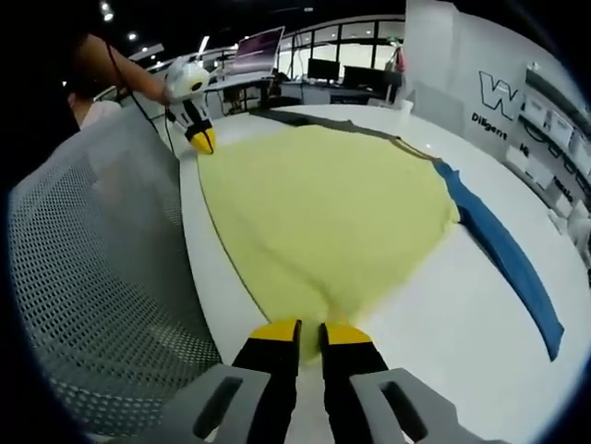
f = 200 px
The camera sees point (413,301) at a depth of one hundred thirty-two millimetres.
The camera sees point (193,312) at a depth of one hundred twenty-one millimetres.
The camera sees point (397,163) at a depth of three hundred one millimetres.
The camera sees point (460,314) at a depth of one hundred nineteen millimetres.
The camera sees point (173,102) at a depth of two hundred thirty millimetres.
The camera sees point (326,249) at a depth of one hundred sixty-five millimetres.
